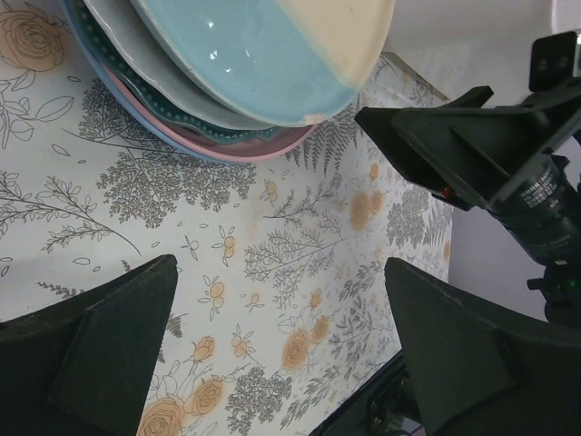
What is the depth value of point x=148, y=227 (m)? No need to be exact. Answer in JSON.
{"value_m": 0.22}
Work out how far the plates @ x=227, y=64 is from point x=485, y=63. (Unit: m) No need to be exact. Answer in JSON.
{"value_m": 0.34}
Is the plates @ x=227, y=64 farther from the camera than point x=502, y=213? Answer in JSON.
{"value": false}
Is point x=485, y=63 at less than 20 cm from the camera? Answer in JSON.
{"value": false}
